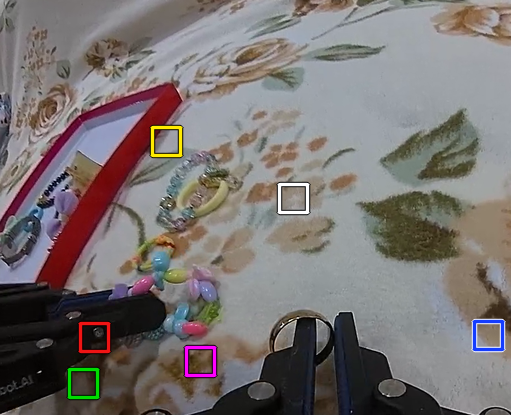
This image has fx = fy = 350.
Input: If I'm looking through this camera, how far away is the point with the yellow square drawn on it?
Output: 33 cm
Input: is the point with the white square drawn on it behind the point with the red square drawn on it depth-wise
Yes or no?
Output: yes
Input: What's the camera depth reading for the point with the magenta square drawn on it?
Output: 14 cm
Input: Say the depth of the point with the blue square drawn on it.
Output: 9 cm
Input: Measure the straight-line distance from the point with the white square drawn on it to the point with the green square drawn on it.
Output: 16 cm
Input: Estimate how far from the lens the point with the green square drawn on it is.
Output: 16 cm
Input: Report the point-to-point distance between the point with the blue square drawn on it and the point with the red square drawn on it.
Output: 16 cm
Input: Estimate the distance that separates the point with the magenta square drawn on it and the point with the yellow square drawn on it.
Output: 23 cm
